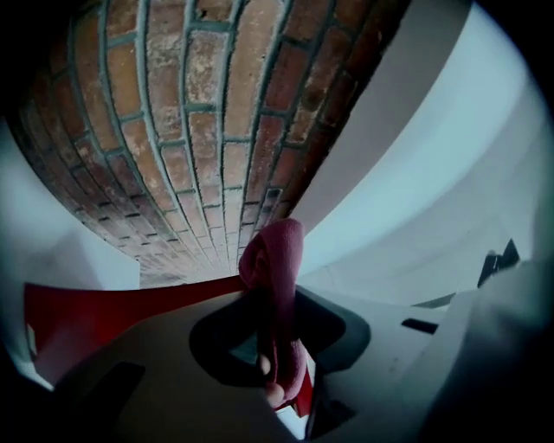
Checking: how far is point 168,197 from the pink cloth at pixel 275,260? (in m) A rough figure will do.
0.31m.
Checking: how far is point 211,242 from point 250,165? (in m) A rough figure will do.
0.39m.
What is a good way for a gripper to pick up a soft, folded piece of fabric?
Pinch a fold firmly, then lift
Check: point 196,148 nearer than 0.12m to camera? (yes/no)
No.
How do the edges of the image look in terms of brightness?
The corners are dark, with strong vignetting from the wide-angle lens.
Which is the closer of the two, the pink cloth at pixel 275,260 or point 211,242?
The pink cloth at pixel 275,260.
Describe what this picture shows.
A wide-angle view shows a dark pink cloth at the gripper, with a brick surface above it, pale surfaces around it and a red area at the lower left.
